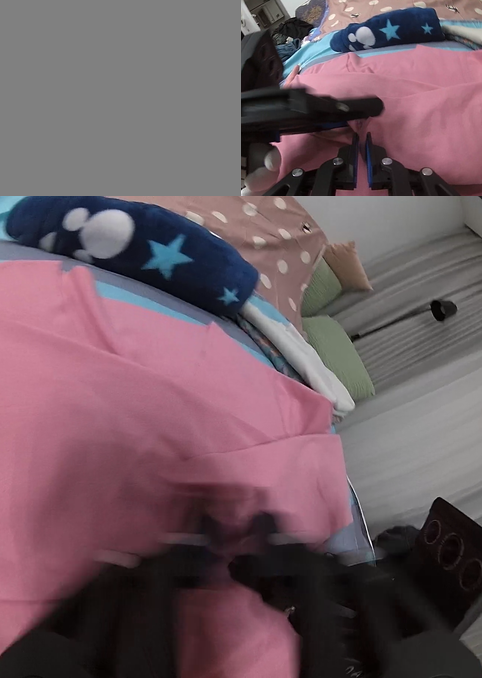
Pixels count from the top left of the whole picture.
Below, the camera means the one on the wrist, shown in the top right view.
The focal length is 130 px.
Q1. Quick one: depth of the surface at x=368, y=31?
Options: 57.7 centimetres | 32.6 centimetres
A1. 32.6 centimetres

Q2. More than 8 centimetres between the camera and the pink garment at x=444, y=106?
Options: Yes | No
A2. Yes

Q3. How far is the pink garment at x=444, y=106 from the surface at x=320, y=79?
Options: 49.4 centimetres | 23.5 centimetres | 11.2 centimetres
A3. 23.5 centimetres

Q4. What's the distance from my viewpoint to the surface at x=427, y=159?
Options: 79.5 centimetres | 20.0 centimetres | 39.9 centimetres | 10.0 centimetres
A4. 10.0 centimetres

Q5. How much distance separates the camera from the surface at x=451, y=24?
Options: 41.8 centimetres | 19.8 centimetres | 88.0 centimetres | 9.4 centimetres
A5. 41.8 centimetres

